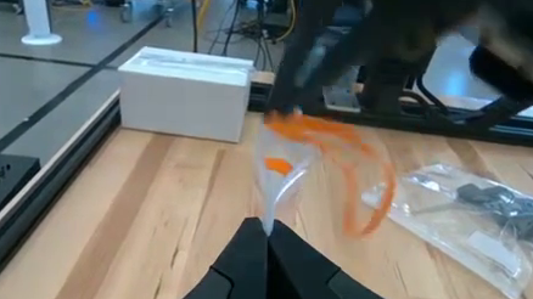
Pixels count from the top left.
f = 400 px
Not the length, the width: how wide is the white box at (185, 88)?
(A) 78.1 centimetres
(B) 45.7 centimetres
(C) 26.7 centimetres
(D) 15.6 centimetres
D
